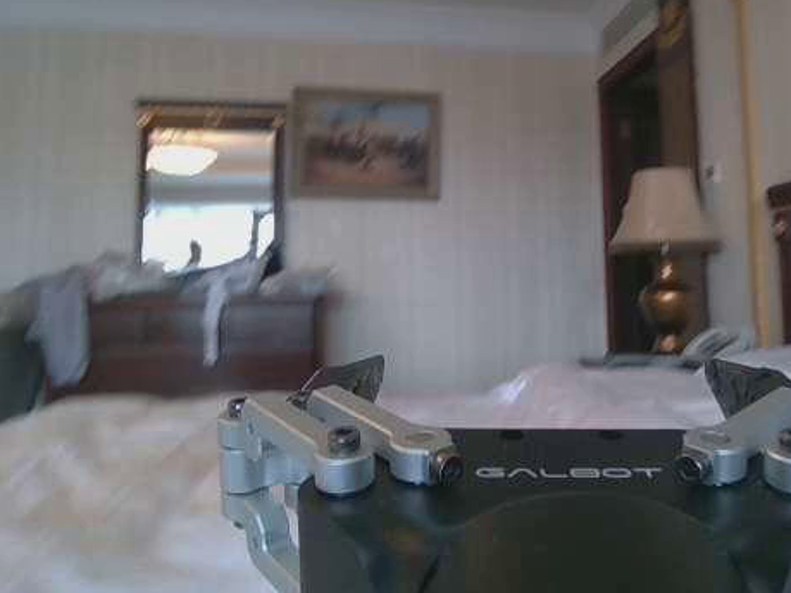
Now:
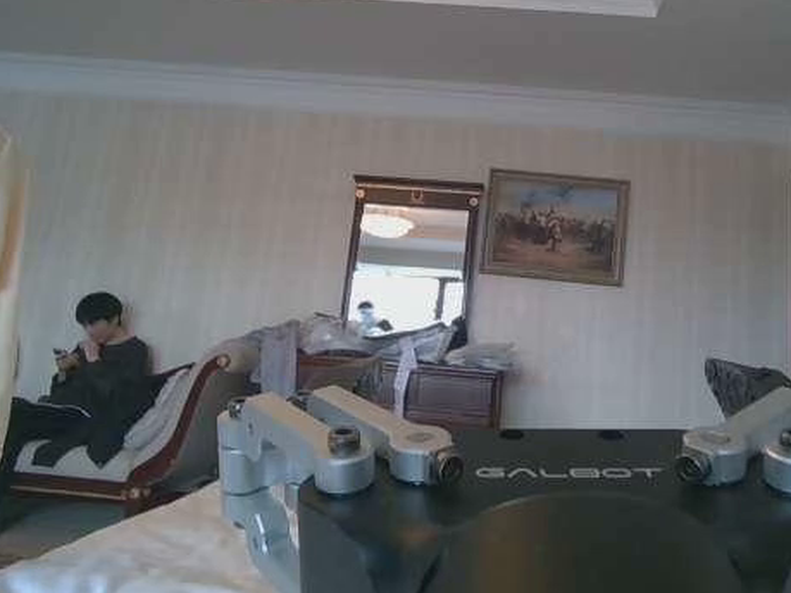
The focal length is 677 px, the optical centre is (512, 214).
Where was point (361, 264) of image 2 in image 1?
[153, 197]
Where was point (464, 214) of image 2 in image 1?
[266, 136]
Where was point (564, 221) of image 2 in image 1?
[376, 139]
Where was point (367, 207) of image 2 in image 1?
[155, 134]
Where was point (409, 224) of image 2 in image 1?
[213, 153]
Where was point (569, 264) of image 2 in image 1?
[384, 182]
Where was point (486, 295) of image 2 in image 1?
[299, 220]
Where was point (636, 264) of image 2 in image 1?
[452, 177]
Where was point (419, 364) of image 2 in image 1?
[231, 297]
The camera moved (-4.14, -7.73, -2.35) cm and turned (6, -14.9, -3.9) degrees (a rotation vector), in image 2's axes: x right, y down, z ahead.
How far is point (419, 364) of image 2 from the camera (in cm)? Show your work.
In image 1: (231, 297)
Lens distortion: small
Corrected for the turn = (231, 297) rotated by (-6, 14.9, 3.9) degrees = (411, 349)
Parallax in y = 349 - 364 = -15 px
Pixels from centre = 349 - 214 = 135 px
Depth = (focal length * move down - pixels from centre * move ahead) / parallax = (677 * (-7.73) - 135 * (-2.35)) / (-15) = (-5233.21 - (-317.25)) / (-15) = -4915.96 / (-15) = 327.7 cm
